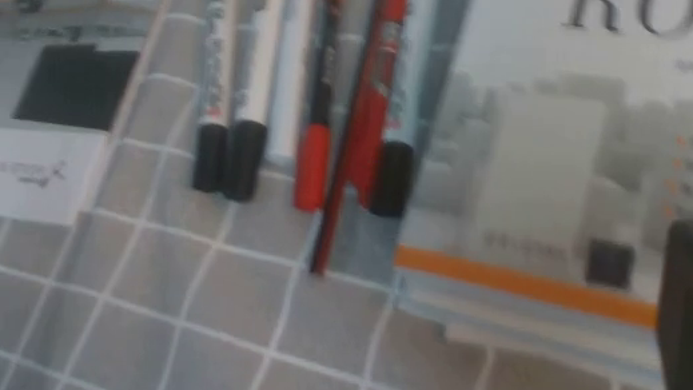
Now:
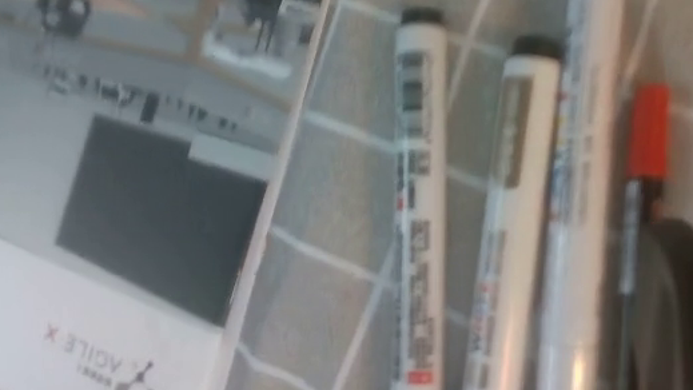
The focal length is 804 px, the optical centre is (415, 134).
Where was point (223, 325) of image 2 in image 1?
[108, 129]
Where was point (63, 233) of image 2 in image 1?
[19, 112]
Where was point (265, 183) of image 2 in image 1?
[138, 52]
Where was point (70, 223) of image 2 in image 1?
[24, 106]
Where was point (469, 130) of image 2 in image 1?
[249, 2]
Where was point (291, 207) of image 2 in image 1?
[152, 61]
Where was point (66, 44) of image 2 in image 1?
[31, 16]
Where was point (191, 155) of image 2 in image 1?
[96, 49]
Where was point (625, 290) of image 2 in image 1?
[317, 48]
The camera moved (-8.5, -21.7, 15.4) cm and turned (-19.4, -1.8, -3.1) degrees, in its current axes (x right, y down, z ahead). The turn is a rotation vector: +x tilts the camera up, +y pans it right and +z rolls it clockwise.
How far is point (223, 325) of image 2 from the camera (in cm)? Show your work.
Same point in image 1: (108, 129)
Lens distortion: small
Without the rotation = (108, 129) rotated by (19.4, 1.8, 3.1) degrees = (126, -170)
Disparity in y = -170 - 325 = -495 px
Pixels from centre = -170 - 134 = -304 px
Depth = (focal length × move down - pixels from centre × move ahead) / disparity = (804 × (-21.7) - (-304) × 15.4) / (-495) = (-17446.8 - (-4681.6)) / (-495) = -12765.2 / (-495) = 25.8 cm
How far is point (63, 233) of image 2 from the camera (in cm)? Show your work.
Same point in image 1: (19, 112)
Lens distortion: small
Without the rotation = (19, 112) rotated by (19.4, 1.8, 3.1) degrees = (32, -194)
Disparity in y = -194 - 233 = -427 px
Pixels from centre = -194 - 134 = -328 px
Depth = (focal length × move down - pixels from centre × move ahead) / disparity = (804 × (-21.7) - (-328) × 15.4) / (-427) = (-17446.8 - (-5051.2)) / (-427) = -12395.6 / (-427) = 29.0 cm
